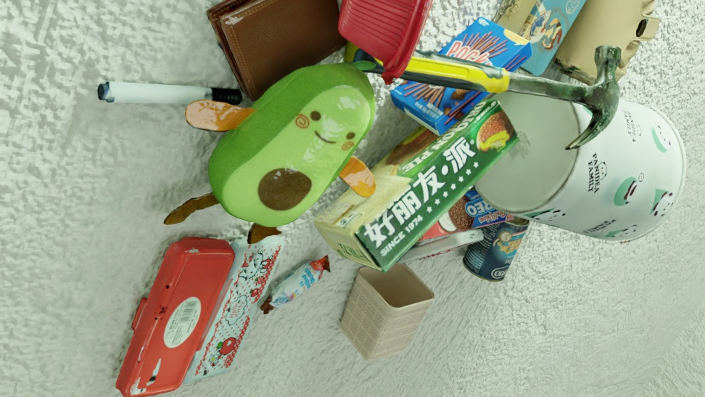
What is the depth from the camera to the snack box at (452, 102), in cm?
78.9
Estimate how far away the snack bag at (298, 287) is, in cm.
83.7
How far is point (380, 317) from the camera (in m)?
0.91
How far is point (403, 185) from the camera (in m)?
0.75
